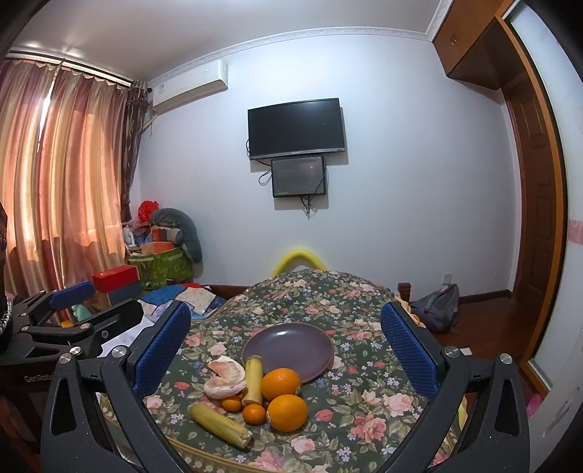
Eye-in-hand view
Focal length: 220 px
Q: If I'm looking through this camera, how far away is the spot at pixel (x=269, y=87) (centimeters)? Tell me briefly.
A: Seen from the camera, the spot at pixel (x=269, y=87) lies at a depth of 156 centimeters.
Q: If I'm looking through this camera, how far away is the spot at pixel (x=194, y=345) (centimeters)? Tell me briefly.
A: Seen from the camera, the spot at pixel (x=194, y=345) lies at a depth of 46 centimeters.
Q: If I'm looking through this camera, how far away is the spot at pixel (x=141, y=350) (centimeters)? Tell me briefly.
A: Seen from the camera, the spot at pixel (x=141, y=350) lies at a depth of 7 centimeters.
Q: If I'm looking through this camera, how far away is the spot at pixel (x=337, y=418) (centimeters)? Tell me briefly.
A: Seen from the camera, the spot at pixel (x=337, y=418) lies at a depth of 26 centimeters.
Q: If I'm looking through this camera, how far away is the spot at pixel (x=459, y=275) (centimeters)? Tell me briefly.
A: Seen from the camera, the spot at pixel (x=459, y=275) lies at a depth of 148 centimeters.
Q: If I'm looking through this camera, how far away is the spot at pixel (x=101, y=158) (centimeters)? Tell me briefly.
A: Seen from the camera, the spot at pixel (x=101, y=158) lies at a depth of 140 centimeters.
